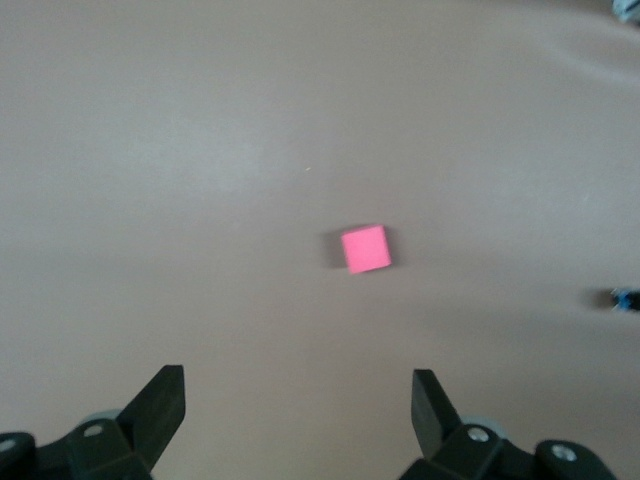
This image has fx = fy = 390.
- How far off is the spot at pixel (x=79, y=275) from whoever took this picture?
- 65.9 centimeters
- At what distance from the camera does the red cube at pixel (x=364, y=248) appear?
- 56.5 centimeters
- So how far away from us is the spot at pixel (x=607, y=198) in this picture?
- 59.4 centimeters
- Tell me how far into the scene the spot at pixel (x=196, y=207) sits, measured from the camera.
- 63.4 centimeters
- Report the depth value at the spot at pixel (x=407, y=178).
- 60.9 centimeters
- What depth would a depth sensor at the camera report for the spot at pixel (x=413, y=316)?
- 63.2 centimeters
- Could you estimate how far the spot at pixel (x=533, y=87) is from the camera?
- 58.3 centimeters
- How far from the camera would you say the spot at pixel (x=593, y=156) is?
- 58.9 centimeters
